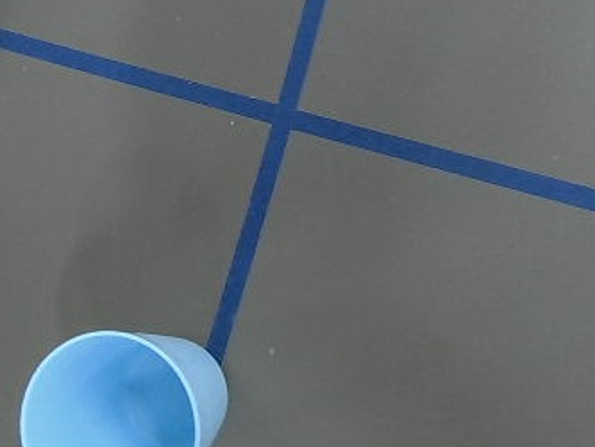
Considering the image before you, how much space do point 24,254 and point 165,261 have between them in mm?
77

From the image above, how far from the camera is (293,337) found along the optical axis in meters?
0.402

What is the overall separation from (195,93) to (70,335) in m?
0.139

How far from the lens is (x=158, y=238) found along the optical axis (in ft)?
1.361

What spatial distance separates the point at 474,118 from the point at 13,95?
237 mm

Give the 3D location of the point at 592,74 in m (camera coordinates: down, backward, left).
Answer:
(-0.069, -0.383, -0.136)

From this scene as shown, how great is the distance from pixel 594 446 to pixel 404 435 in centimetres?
8.5

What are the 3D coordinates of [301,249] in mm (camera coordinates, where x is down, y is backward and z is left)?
(13, -403, -2)

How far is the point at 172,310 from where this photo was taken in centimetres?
41.2

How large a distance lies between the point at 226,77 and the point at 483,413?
8.05 inches

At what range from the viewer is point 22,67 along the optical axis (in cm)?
43.0

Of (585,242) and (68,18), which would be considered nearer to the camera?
(585,242)

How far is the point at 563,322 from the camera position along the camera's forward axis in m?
0.381

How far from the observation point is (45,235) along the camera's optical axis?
1.394 ft

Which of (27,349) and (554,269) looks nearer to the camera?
(554,269)

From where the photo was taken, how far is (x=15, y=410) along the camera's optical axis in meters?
0.425

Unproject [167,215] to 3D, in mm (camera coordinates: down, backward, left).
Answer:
(-4, -414, 66)

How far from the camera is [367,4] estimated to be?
40.1 cm

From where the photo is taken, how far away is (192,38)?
415mm

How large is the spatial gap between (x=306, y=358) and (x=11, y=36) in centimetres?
22.8

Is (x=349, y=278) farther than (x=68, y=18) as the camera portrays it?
No
